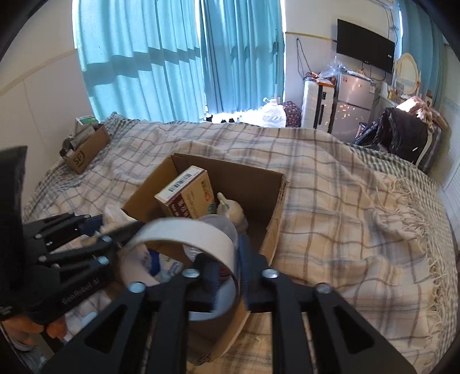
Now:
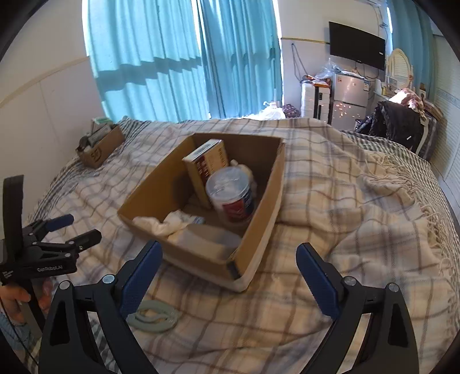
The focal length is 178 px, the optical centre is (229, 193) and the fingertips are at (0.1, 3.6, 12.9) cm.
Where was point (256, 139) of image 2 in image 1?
[250, 170]
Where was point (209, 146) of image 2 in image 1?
[189, 179]
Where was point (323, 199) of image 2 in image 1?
[325, 243]
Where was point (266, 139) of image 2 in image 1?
[262, 172]
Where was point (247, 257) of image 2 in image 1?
[225, 344]
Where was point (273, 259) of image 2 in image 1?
[259, 321]
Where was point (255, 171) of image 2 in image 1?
[246, 208]
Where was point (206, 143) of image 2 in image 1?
[187, 172]
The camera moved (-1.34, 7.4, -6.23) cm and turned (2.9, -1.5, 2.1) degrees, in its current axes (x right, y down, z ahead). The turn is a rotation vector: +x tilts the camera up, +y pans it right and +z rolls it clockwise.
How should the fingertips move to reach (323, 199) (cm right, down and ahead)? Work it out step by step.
Match in image 1: (325, 243)
Lens distortion: too large to triangulate
Depth ≈ 29.3 cm
Right of the camera ≈ 17.1 cm
Down from the camera ≈ 1.2 cm
Offset = (right, down, depth) − fingertips = (17.1, 1.2, 29.3) − (0.1, 3.6, 12.9) = (17.0, -2.4, 16.4) cm
Between the fingers? no
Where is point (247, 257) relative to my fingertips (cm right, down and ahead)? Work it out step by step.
Match in image 1: (225, 344)
Lens distortion: too large to triangulate
Depth ≈ 17.0 cm
Right of the camera ≈ 1.8 cm
Down from the camera ≈ 6.5 cm
Offset = (right, down, depth) − fingertips = (1.8, 6.5, 17.0) − (0.1, 3.6, 12.9) = (1.7, 2.9, 4.1) cm
Between the fingers? no
